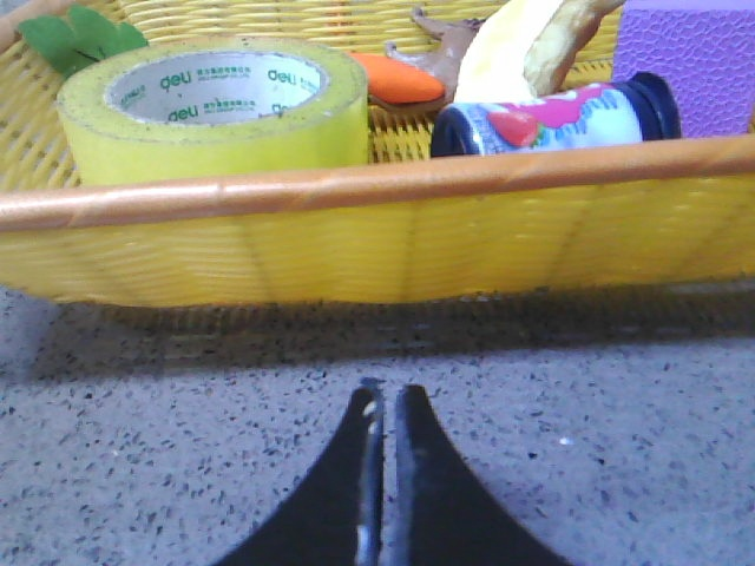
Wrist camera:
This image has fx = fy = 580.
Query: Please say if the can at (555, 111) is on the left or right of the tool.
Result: Right, judging by the image.
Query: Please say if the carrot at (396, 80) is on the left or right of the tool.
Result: Right, judging by the image.
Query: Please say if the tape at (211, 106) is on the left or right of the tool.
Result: Left, judging by the image.
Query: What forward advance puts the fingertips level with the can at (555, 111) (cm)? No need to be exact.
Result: Around 11 centimeters to go.
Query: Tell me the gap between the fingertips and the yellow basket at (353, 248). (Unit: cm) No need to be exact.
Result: The gap is 5 centimeters.
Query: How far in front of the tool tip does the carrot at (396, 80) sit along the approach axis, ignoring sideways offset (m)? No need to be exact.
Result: About 0.22 meters, forward only.
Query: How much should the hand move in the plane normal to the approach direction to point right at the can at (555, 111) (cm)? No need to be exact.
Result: It's 6 centimeters to the right and 5 centimeters up in the gripper's frame.
